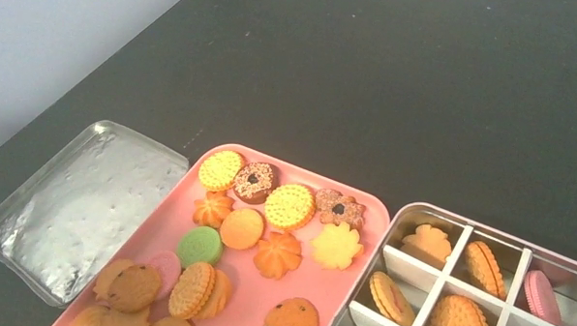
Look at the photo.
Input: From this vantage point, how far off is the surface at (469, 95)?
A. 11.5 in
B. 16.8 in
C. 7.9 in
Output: B
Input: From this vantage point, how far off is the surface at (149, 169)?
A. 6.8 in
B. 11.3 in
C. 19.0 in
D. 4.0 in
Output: C
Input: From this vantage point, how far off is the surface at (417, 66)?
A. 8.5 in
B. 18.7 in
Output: B
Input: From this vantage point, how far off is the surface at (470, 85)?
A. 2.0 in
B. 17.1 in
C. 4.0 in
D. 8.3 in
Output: B
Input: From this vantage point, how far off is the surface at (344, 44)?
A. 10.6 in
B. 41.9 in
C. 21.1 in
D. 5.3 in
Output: C
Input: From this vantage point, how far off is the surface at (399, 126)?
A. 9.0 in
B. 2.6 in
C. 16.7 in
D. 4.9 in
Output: C
